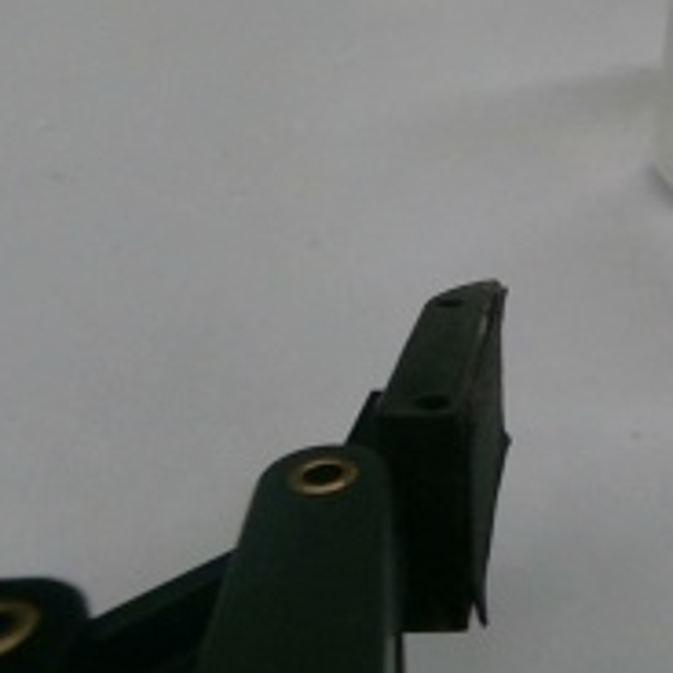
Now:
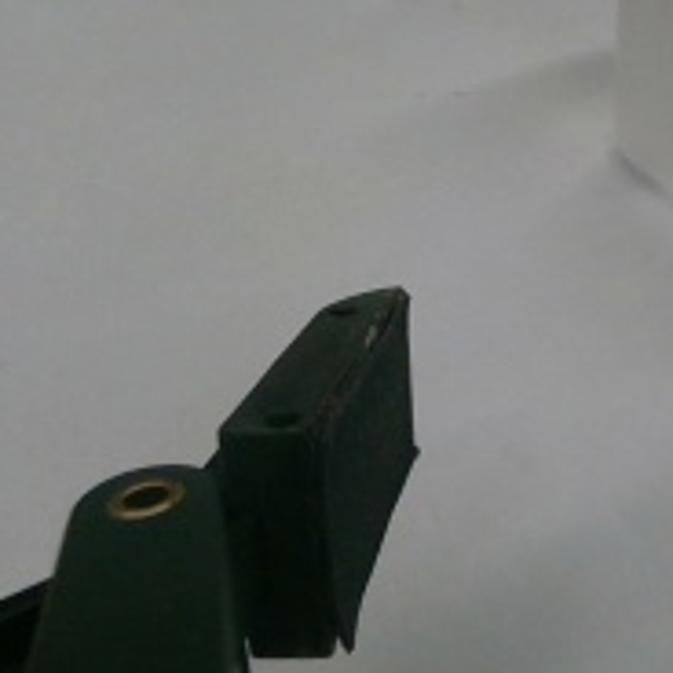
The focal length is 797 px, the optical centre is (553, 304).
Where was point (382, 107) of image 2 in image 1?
[607, 75]
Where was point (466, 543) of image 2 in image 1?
out of view
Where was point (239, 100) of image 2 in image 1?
[482, 53]
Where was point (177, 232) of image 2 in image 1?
[441, 156]
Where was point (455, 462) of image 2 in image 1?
out of view
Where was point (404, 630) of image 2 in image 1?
[656, 499]
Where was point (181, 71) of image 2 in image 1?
[430, 22]
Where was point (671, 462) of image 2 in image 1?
out of view
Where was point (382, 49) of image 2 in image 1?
[603, 24]
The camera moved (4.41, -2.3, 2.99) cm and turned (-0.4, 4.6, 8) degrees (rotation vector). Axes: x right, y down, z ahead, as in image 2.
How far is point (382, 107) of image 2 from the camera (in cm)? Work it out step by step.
Match in image 1: (607, 75)
Lens distortion: small
Corrected for the turn = (607, 75) rotated by (0.4, -4.6, -8) degrees = (510, 68)
Parallax in x = 510 − 382 = 128 px
Pixels from centre = 510 − 553 = -43 px
Depth = (focal length × move right − pixels from centre × move ahead) ÷ parallax = (797 × 4.41 − (-43) × 2.99) ÷ 128 = (3514.77 − (-128.57)) ÷ 128 = 3643.34 ÷ 128 = 28.5 cm
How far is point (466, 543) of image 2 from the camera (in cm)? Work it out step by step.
Match in image 1: out of view, so can't triangulate
Depth by eye ≈ 16.9 cm
